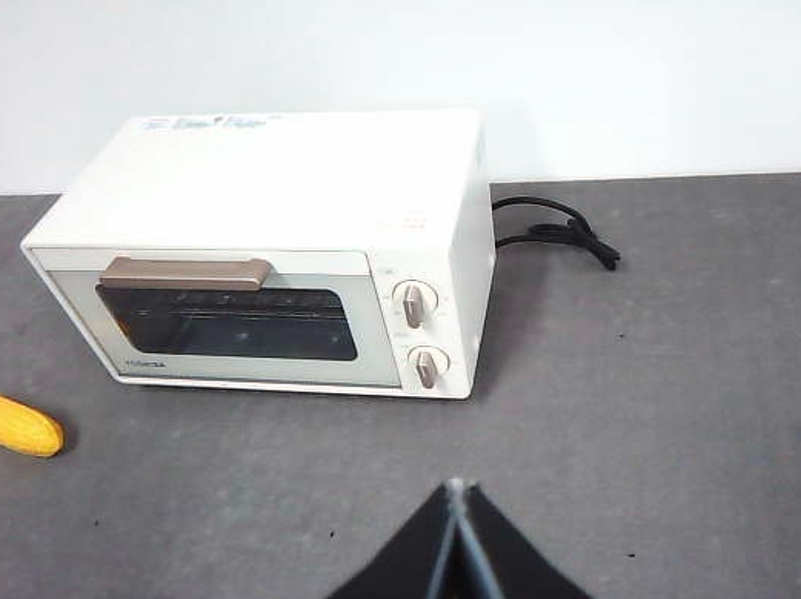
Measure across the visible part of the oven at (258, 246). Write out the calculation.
Physical size ~ 25.8 cm
Edges: (258, 114), (258, 387)
Size in pixels = 387 - 114 = 273 px
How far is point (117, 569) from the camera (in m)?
0.580
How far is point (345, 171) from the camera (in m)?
0.583
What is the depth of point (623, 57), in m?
0.786
